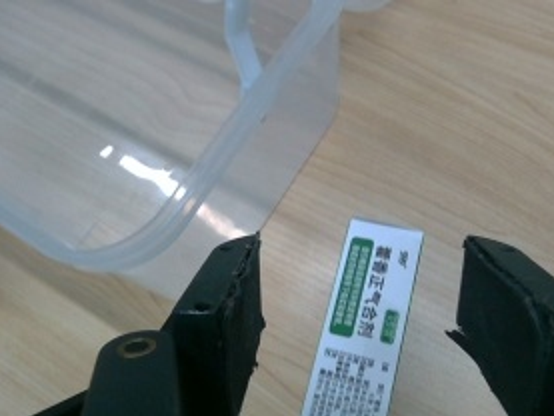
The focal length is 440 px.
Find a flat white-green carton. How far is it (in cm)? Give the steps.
Position in the image: (361, 339)
Edges: (319, 348), (397, 364)
Span in pixels = √((397 - 319)² + (364 - 348)²) = 80 px
Actual span ≈ 2.7 cm
Depth = focal length · actual span / span in pixels = 440 · 2.7 / 80 = 14.8 cm
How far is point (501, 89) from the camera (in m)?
0.288
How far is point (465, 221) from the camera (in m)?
0.259
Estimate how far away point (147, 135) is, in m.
0.288
